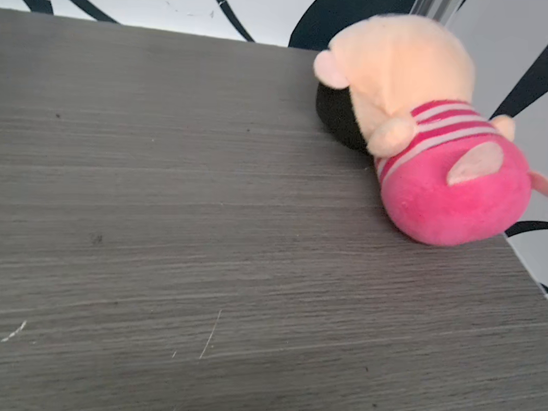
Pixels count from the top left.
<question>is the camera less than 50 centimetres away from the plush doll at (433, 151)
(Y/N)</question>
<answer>Y</answer>
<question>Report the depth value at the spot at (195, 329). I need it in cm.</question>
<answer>17.3 centimetres</answer>
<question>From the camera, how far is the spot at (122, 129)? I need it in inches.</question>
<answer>10.3 inches</answer>
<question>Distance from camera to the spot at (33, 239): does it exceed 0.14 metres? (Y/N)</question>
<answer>Y</answer>
